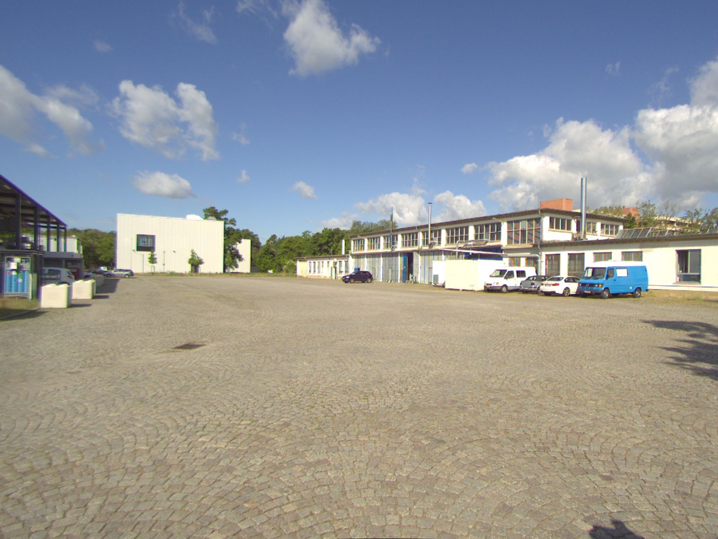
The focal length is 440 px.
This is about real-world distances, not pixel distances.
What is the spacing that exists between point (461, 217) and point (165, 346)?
4341cm

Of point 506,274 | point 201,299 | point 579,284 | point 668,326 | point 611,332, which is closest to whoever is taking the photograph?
point 611,332

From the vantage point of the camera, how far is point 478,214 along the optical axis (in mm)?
47082

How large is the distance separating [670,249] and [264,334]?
3104 cm

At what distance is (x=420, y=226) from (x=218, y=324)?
4685 cm

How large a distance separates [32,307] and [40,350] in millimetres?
9463

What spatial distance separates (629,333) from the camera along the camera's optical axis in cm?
1228

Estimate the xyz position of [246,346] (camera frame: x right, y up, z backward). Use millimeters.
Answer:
(-2294, -1517, -9230)

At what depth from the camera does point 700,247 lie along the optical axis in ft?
92.4

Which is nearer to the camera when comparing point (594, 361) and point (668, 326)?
point (594, 361)

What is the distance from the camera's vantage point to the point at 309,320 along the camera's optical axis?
13.7m

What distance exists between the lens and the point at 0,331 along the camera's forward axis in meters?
11.0

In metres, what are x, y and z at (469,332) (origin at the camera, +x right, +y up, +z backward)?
(2.85, -1.55, -11.25)

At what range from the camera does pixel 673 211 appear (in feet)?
249

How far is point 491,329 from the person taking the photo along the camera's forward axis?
11.8 meters

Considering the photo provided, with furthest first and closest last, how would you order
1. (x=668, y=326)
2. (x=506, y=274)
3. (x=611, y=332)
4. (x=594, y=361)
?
1. (x=506, y=274)
2. (x=668, y=326)
3. (x=611, y=332)
4. (x=594, y=361)

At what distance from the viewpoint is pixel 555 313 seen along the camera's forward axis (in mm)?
16944

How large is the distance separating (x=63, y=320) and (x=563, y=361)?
13274mm

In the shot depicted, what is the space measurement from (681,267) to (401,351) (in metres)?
31.9

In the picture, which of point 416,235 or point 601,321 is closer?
point 601,321

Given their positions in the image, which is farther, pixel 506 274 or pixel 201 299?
pixel 506 274

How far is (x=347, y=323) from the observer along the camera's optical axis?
12462 mm

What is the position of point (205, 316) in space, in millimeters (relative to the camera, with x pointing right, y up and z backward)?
(-5152, -1532, -15237)
